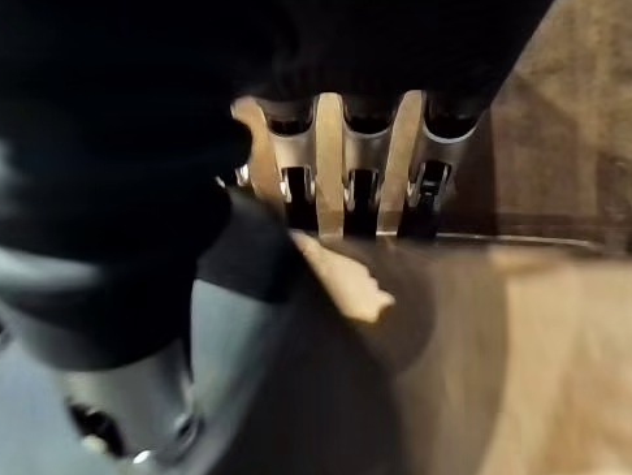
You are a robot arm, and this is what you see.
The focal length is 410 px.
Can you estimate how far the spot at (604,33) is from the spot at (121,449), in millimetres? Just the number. 162
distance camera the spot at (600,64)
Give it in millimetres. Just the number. 125
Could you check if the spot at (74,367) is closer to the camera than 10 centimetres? Yes
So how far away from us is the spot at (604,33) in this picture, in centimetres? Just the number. 12.1
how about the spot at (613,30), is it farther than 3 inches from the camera Yes
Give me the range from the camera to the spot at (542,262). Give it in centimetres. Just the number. 14.0
